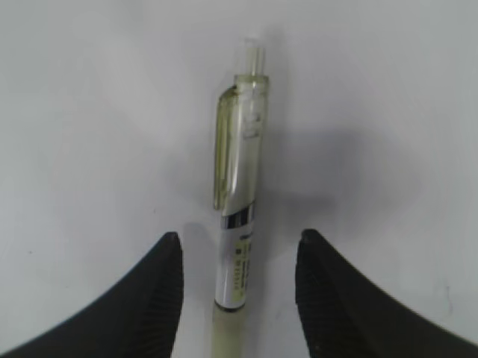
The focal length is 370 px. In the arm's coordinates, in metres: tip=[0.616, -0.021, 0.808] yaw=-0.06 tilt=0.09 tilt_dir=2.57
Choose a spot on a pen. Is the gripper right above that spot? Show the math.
Pen: at (239, 216)
Going straight down, the gripper lands at: (237, 231)
Gap right in the picture: about 0.001 m
Gap up in the picture: about 0.005 m
Picture right, in the arm's axes = (cos(yaw), sin(yaw)) = (cos(-0.06), sin(-0.06)) = (0.998, -0.060)
Picture up, in the arm's axes = (-sin(yaw), cos(yaw)) = (0.060, 0.998)
Move = gap right * picture right + gap up * picture up = 0.001 * (0.998, -0.060) + 0.005 * (0.060, 0.998) = (0.001, 0.005) m
New position = tip + move = (0.616, -0.021) + (0.001, 0.005) = (0.617, -0.016) m
Distance to move = sqrt(0.001^2 + 0.005^2) = 0.005 m
Lined up (within 0.02 m)? 0.005 < 0.02, so yes
